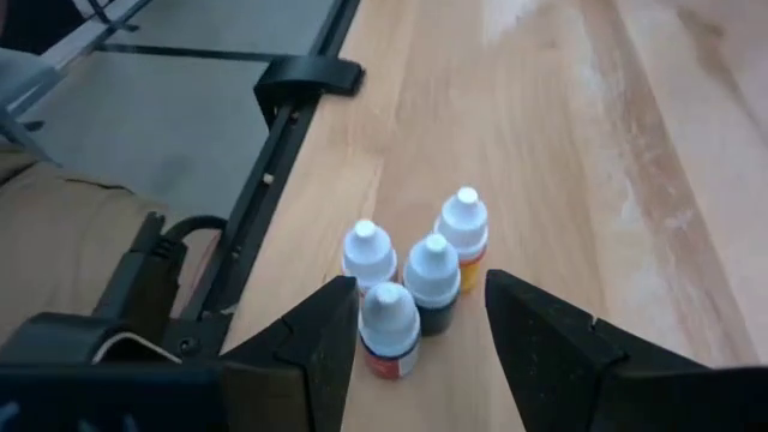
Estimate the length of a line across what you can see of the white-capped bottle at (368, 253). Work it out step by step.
Actual size ~ 1.7 cm
Endpoints: (342, 266), (392, 243)
Size in pixels = sqrt((392 - 342)**2 + (266 - 243)**2) = 55 px
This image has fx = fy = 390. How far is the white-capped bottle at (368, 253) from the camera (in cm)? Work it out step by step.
Depth = focal length * actual size / size in pixels = 390 * 1.7 / 55 = 12.1 cm
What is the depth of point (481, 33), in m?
0.257
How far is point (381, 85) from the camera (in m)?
0.227
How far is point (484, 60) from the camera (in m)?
0.238
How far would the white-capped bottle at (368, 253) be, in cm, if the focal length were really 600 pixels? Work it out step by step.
Depth = focal length * actual size / size in pixels = 600 * 1.7 / 55 = 18.5 cm
